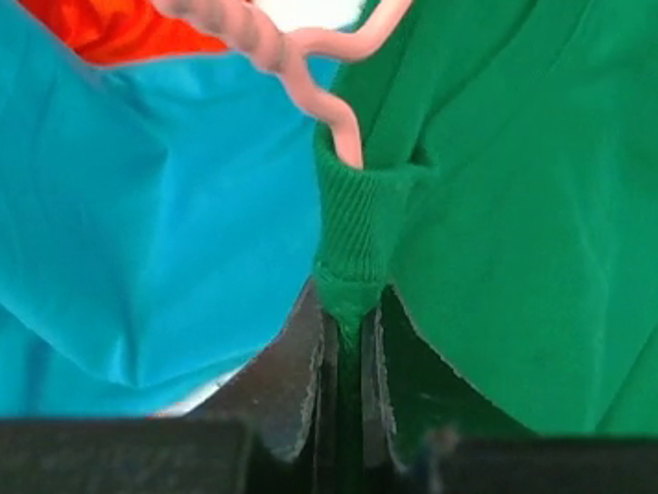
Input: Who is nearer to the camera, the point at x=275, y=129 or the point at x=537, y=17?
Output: the point at x=537, y=17
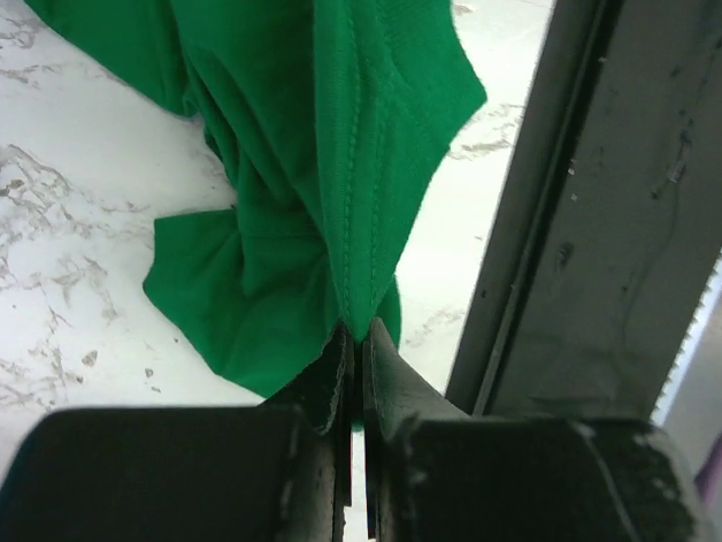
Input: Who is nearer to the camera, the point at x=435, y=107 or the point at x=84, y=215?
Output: the point at x=435, y=107
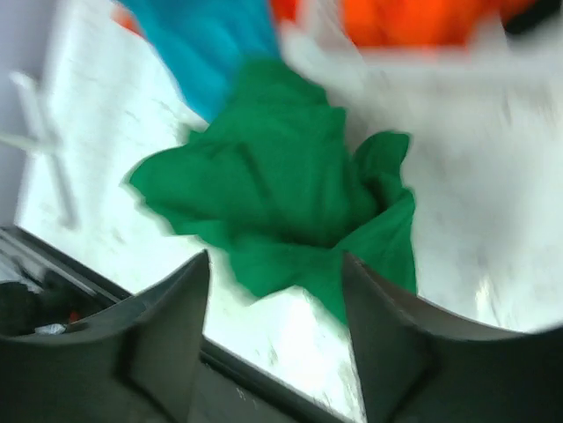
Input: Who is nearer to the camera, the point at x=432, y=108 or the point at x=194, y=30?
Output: the point at x=432, y=108
